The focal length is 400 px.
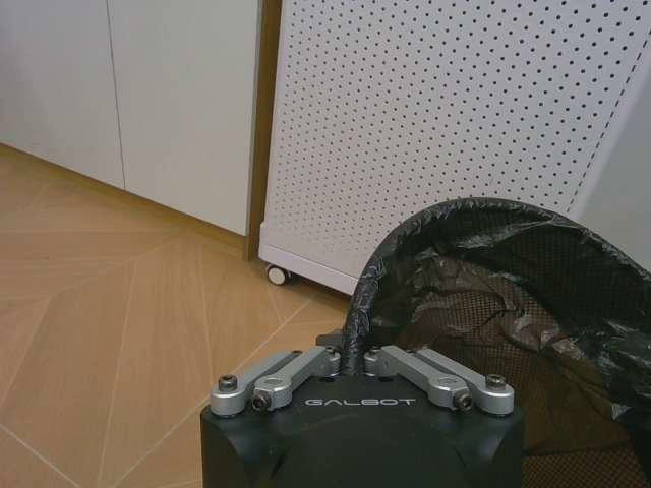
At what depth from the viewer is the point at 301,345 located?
0.75 meters

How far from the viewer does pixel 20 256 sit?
86.1cm

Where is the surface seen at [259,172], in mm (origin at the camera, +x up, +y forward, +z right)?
(165, 857, -146)

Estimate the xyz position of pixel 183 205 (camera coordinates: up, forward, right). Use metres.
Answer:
(0.107, 0.983, -0.355)

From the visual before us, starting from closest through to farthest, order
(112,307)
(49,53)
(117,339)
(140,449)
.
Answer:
(140,449) < (117,339) < (112,307) < (49,53)

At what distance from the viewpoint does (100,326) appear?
71.0 centimetres

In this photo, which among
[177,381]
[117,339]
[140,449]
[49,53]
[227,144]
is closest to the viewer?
[140,449]

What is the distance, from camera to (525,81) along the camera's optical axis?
550 mm

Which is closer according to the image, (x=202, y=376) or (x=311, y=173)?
(x=202, y=376)

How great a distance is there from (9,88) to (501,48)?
129.5 centimetres

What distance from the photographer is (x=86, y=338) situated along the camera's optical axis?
0.68 m

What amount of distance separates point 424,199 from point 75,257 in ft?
2.50

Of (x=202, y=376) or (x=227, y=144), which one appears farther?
(x=227, y=144)

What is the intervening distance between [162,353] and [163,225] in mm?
496

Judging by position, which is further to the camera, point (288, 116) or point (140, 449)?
point (288, 116)

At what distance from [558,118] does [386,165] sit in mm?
260

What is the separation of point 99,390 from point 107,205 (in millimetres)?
698

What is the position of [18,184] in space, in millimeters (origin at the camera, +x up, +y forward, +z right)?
(192, 1171, -915)

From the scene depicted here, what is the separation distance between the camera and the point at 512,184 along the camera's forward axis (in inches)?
23.83

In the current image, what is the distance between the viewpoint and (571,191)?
22.63 inches

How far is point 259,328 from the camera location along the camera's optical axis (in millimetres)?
771

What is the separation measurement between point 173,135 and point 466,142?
0.65 m

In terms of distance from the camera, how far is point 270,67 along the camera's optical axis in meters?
0.77
